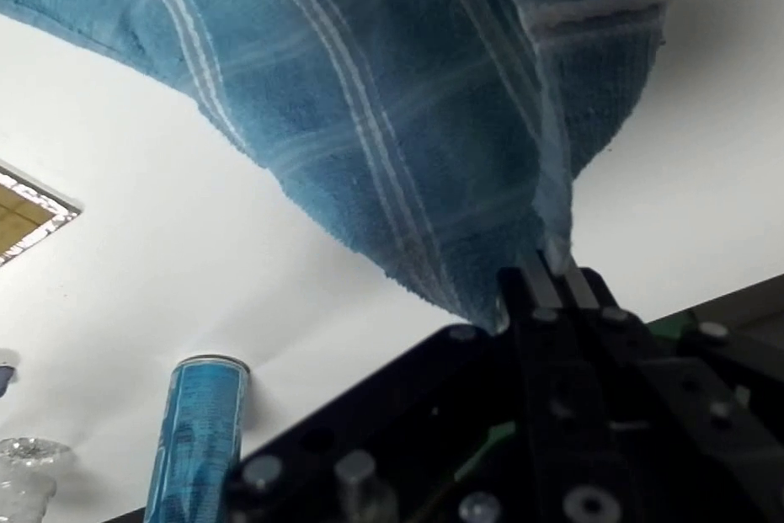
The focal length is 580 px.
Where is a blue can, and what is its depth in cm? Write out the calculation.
Position in the image: (199, 448)
Endpoints: (160, 434), (239, 450)
Size in pixels = sqrt((239 - 160)**2 + (450 - 434)**2) = 81 px
Actual size ~ 6.2 cm
Distance from the camera = focal length * actual size / size in pixels = 580 * 6.2 / 81 = 44.4 cm
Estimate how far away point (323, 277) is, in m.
0.436
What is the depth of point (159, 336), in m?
0.470
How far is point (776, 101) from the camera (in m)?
0.356
